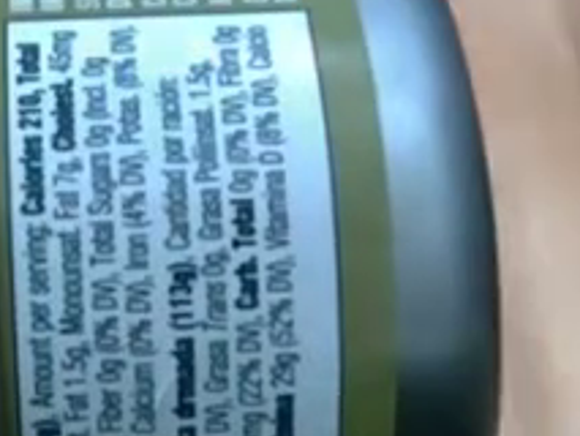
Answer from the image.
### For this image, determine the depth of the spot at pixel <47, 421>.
5.6 cm

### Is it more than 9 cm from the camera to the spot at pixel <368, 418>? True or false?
False

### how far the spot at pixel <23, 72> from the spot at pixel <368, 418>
3.4 cm

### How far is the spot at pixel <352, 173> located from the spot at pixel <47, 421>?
2.7 cm

